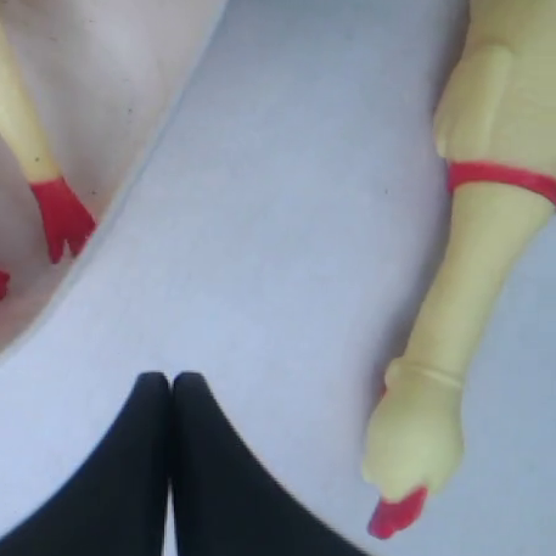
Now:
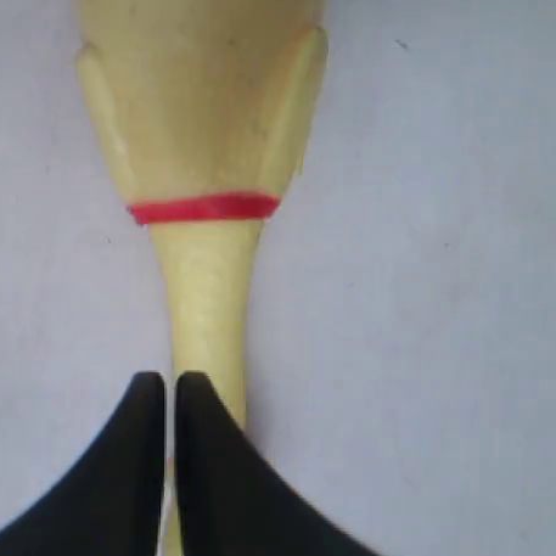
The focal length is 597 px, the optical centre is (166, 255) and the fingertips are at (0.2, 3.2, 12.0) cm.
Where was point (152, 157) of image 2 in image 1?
[519, 133]
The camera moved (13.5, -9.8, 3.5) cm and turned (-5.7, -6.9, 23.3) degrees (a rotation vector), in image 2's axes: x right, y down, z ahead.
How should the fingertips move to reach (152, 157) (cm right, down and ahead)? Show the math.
Match in image 1: (519, 133)
Lens distortion: small
Without the rotation = (519, 133) rotated by (5.7, 6.9, -23.3) degrees = (537, -104)
Parallax in x = 537 − 152 = 385 px
Pixels from centre = 537 − 166 = 371 px
Depth = (focal length × move right − pixels from centre × move ahead) / parallax = (597 × 13.5 − 371 × 3.5) / 385 = (8059.5 − 1298.5) / 385 = 6761 / 385 = 17.6 cm
Right of the camera = (x − centre x) × depth / focal length = (152 − 166) × 17.6 / 597 = -0.4 cm
Down from the camera = (y − centre y) × depth / focal length = (157 − 255) × 17.6 / 597 = -2.9 cm
Offset = (right, down, depth) − fingertips = (-0.4, -2.9, 17.6) − (0.2, 3.2, 12.0) = (-0.6, -6.1, 5.6) cm
Between the fingers? no
